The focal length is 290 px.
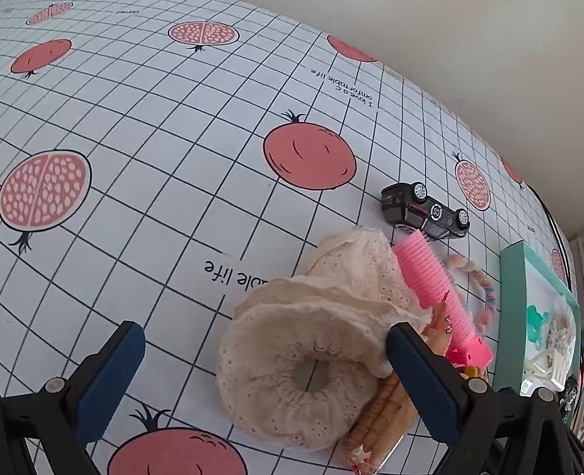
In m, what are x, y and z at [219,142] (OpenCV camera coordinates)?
(-0.047, -0.063, 0.177)

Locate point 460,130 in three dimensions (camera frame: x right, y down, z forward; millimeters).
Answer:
(222, -138, 309)

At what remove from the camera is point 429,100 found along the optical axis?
30.9 cm

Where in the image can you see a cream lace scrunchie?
(302, 370)

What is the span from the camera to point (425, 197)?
0.17 metres

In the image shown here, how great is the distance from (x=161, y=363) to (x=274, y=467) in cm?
7.9

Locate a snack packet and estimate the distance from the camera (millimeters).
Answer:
(377,430), 103 millimeters

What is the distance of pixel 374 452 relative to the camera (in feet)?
0.32

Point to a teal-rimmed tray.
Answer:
(513,295)

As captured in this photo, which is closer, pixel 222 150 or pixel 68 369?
pixel 68 369

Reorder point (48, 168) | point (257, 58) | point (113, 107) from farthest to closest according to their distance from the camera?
1. point (257, 58)
2. point (113, 107)
3. point (48, 168)

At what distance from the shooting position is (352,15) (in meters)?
0.32

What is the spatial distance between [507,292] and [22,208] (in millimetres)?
384

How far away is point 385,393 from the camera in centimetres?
11.5

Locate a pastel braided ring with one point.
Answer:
(484, 281)

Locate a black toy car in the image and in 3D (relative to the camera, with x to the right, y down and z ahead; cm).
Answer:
[424, 208], at (8.8, -1.9, 17.5)

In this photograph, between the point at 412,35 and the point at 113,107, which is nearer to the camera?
the point at 113,107

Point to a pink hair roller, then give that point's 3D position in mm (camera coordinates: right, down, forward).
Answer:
[438, 290], at (91, 32, 159)

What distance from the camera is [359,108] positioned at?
0.24m

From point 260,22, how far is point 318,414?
1.201 ft

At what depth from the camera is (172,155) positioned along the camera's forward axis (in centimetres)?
16.2

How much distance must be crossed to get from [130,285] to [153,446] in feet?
0.27

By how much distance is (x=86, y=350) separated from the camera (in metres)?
0.10
